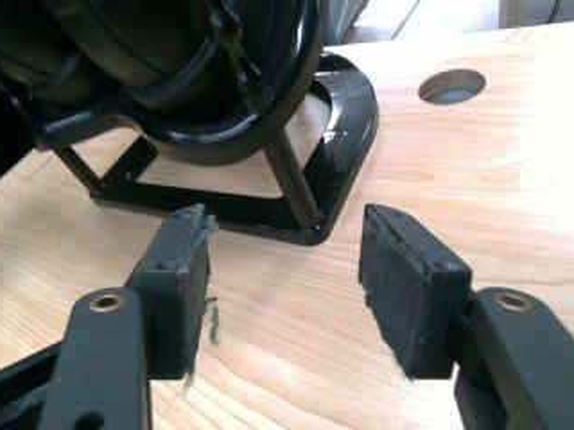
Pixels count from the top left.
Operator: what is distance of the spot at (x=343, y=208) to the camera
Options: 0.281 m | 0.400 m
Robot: 0.281 m
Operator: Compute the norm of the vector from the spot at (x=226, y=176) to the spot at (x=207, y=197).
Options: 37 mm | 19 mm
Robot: 37 mm
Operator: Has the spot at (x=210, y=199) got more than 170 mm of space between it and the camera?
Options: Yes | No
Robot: Yes
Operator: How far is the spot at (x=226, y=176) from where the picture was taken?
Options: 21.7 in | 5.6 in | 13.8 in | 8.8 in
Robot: 13.8 in
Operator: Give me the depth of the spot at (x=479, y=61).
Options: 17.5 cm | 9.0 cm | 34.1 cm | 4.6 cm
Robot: 34.1 cm
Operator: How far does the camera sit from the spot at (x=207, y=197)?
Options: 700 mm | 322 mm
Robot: 322 mm
